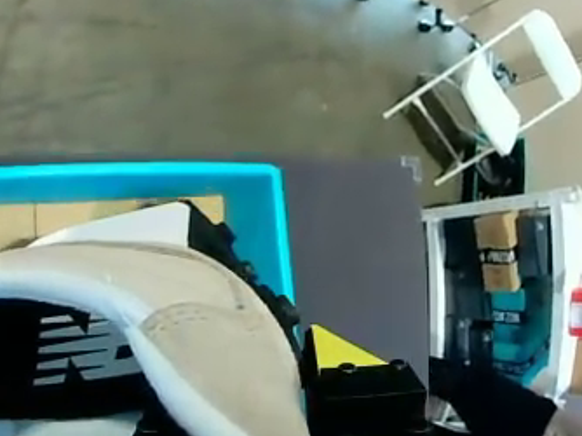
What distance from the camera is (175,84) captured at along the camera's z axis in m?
1.158

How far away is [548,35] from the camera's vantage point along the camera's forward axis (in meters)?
1.144

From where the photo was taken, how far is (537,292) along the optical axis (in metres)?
1.185

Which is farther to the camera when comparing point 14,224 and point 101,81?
point 101,81

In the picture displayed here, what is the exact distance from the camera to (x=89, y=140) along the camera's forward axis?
39.84 inches

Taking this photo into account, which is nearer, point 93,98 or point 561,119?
point 93,98

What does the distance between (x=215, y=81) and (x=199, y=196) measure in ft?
3.185

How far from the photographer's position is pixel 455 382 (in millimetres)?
1024

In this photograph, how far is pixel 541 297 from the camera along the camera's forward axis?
1.199 metres

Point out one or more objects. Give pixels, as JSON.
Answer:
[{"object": "padded cream shoe", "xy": [53, 271]}]

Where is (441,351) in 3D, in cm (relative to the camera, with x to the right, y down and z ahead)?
(68.1, 61.3, 149.2)

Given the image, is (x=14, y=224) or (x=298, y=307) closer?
(x=14, y=224)

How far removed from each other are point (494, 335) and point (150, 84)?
63.00 inches

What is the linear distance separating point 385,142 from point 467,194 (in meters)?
0.586

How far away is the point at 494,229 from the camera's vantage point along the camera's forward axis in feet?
3.910

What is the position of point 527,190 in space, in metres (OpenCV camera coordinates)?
(1.280, -0.126, 1.692)

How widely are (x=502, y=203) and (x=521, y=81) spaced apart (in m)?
1.363

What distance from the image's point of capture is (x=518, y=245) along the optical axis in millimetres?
1142
